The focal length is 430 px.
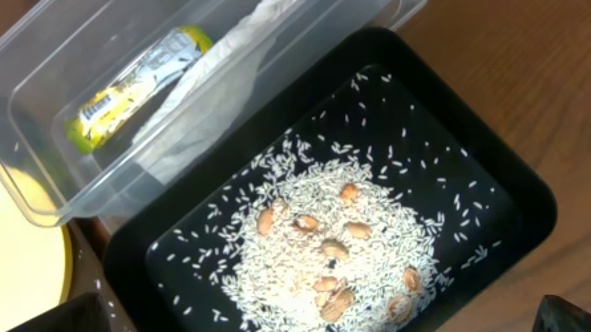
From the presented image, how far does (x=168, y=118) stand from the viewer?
0.271 metres

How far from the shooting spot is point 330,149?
333 millimetres

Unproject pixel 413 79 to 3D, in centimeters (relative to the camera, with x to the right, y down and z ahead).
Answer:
(8.8, -6.4, 31.7)

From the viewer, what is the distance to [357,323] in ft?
0.987

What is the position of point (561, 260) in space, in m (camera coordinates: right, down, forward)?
(0.181, 0.065, 0.283)

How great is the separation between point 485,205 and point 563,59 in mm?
125

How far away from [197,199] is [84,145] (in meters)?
0.101

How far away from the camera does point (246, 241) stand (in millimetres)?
332

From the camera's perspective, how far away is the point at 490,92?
31.7 centimetres

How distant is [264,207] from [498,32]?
22.5 centimetres

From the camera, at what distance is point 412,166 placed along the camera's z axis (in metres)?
0.316

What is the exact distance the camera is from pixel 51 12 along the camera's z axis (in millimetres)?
298

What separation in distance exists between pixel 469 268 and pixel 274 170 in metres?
0.160

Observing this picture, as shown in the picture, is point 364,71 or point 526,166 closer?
point 526,166

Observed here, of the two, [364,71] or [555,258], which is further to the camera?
[364,71]

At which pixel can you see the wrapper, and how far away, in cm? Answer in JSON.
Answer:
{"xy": [140, 77], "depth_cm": 34.9}

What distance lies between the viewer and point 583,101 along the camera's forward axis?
30.1cm

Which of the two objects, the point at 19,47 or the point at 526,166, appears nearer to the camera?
the point at 526,166
